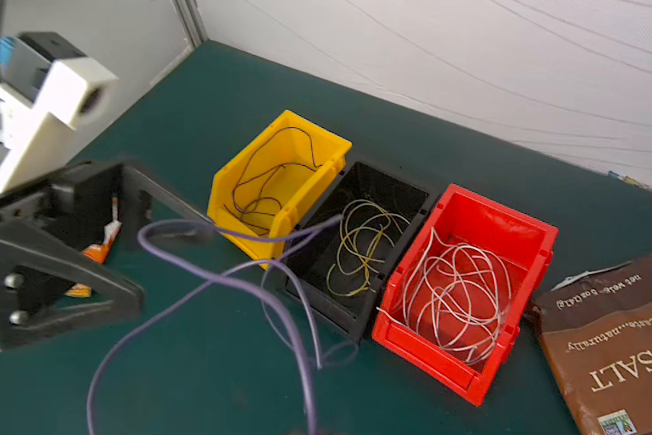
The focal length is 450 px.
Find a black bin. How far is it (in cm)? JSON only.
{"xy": [320, 264], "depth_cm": 57.4}
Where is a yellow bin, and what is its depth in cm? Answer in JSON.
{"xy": [271, 184], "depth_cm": 64.4}
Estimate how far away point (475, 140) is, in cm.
68.0
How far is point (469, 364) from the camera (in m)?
0.47
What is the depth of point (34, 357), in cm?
56.3
